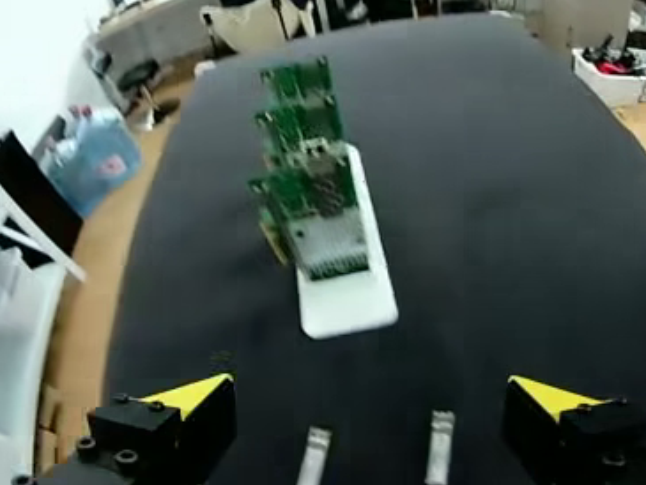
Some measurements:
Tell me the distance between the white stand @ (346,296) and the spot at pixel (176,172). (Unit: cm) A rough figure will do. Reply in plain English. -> The distance from the white stand @ (346,296) to the spot at pixel (176,172) is 33cm.
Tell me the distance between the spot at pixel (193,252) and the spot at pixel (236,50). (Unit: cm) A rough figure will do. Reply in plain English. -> The distance from the spot at pixel (193,252) to the spot at pixel (236,50) is 167cm.
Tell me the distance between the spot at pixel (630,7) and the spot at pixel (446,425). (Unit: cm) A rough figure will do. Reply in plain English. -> The distance from the spot at pixel (630,7) to the spot at pixel (446,425) is 231cm.
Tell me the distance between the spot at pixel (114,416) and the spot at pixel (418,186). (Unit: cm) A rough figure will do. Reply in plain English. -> The distance from the spot at pixel (114,416) to the spot at pixel (418,186) is 37cm.
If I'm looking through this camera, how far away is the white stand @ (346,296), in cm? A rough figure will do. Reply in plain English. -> The distance from the camera to the white stand @ (346,296) is 32cm.
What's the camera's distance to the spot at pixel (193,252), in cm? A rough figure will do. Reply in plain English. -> The scene depth at the spot at pixel (193,252) is 40cm.
